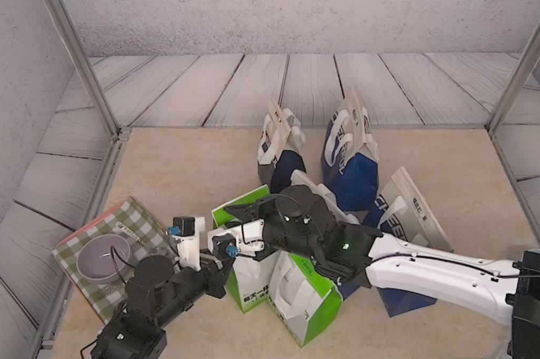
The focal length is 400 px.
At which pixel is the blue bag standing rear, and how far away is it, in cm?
(350, 172), 94.7 cm
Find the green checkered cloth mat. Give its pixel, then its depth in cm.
(125, 220), 102.3 cm
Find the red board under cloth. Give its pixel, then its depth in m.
(126, 200), 1.053 m
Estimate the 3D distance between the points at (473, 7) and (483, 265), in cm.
73.7
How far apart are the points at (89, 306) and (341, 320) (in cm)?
54.6
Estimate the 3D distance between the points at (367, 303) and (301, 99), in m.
0.601
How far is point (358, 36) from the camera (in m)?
1.043
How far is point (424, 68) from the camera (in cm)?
112.0
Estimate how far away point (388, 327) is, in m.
0.854
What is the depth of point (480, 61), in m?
1.098
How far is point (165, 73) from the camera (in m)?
1.129
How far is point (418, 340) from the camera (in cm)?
83.9
